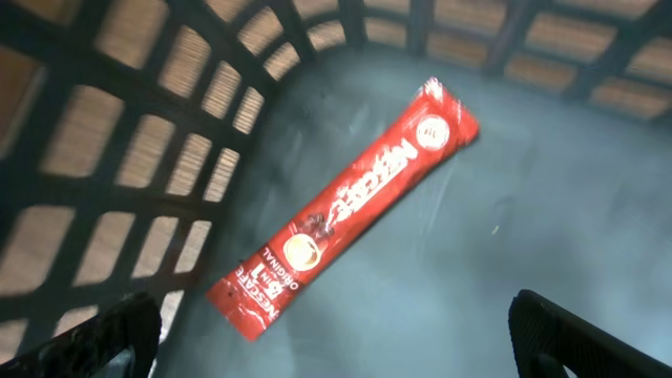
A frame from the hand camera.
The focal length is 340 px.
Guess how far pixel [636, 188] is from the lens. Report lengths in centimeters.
approx. 15.3 centimeters
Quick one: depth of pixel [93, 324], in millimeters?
approx. 72 millimeters
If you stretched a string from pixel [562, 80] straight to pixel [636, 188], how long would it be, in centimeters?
approx. 6.0 centimeters
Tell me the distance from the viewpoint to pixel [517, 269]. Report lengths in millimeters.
approx. 158 millimeters
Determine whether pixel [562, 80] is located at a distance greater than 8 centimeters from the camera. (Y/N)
Y
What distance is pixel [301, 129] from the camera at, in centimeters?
approx. 18.4 centimeters
